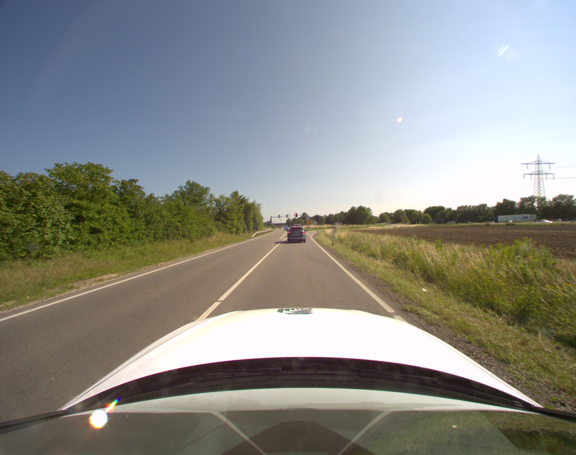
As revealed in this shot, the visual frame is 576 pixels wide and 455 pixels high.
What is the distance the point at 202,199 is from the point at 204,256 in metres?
18.5

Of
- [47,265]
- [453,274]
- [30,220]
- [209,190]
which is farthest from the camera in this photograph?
[209,190]

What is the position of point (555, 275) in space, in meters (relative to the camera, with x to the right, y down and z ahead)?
(5.68, 1.04, 4.65)

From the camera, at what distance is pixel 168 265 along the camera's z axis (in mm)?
8926

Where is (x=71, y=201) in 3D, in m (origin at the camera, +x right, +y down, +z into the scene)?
(-9.21, -1.01, 8.97)

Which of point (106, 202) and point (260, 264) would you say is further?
point (106, 202)

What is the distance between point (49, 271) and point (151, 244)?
619 cm

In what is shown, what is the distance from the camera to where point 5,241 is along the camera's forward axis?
22.9 feet

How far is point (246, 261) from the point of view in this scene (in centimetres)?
966

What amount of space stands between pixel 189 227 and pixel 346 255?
1322cm

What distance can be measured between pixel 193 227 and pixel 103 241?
7290mm

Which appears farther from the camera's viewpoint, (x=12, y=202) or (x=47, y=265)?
(x=12, y=202)

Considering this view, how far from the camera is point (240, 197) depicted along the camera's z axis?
113 ft

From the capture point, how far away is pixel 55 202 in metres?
8.57

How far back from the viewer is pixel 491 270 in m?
5.08

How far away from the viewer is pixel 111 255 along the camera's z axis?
1010cm

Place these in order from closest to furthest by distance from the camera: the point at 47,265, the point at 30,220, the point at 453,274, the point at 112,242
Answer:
the point at 453,274, the point at 47,265, the point at 30,220, the point at 112,242

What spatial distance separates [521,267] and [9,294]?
1214cm

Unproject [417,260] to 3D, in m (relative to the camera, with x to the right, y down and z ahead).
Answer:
(4.48, 1.21, 7.69)

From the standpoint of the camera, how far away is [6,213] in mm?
7126

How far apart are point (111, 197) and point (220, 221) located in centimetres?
1930

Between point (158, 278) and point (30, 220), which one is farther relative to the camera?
point (30, 220)

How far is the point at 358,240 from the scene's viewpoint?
55.8 feet
